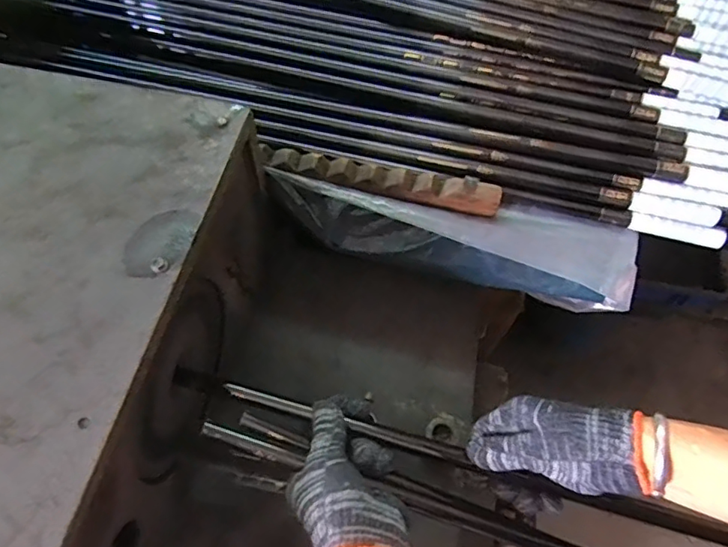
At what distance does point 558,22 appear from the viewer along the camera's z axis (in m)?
0.59

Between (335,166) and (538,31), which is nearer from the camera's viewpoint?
(335,166)

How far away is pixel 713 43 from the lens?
596 mm

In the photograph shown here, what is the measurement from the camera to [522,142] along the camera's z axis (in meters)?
0.54

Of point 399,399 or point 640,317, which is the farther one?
point 640,317

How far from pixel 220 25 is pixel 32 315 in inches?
16.10

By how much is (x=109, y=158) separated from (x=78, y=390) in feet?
0.62

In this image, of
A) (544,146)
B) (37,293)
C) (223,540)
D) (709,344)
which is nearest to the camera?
(37,293)

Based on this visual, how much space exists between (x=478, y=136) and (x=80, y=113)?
0.37m

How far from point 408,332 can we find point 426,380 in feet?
0.19

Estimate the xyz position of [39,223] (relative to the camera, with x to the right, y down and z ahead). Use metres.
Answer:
(-0.241, -0.037, 0.387)

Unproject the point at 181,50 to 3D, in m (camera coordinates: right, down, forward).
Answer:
(-0.210, -0.256, 0.599)

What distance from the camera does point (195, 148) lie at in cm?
43.4

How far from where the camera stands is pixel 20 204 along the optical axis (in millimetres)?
394

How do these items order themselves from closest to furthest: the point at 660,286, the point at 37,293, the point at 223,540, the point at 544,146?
the point at 37,293
the point at 223,540
the point at 544,146
the point at 660,286

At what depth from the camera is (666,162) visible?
52.8 cm

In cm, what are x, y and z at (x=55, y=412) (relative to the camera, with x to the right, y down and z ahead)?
(-19.1, 8.6, 32.4)

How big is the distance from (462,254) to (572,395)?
962 millimetres

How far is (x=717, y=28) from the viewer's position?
1.986 ft

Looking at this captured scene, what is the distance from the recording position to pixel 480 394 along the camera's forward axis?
1.09 m

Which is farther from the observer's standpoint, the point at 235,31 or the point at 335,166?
the point at 235,31

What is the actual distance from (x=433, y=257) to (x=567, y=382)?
0.97 m

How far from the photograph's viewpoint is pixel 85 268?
0.37m
